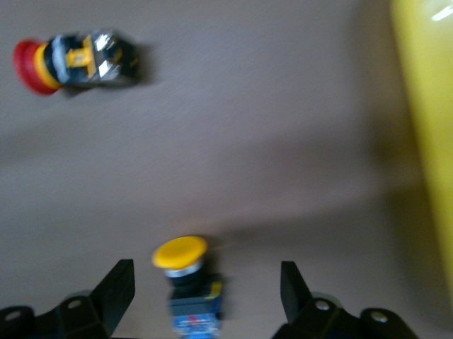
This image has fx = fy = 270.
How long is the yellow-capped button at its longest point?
It's 4.2 centimeters long.
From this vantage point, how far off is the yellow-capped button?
I'd estimate 20.7 centimeters.
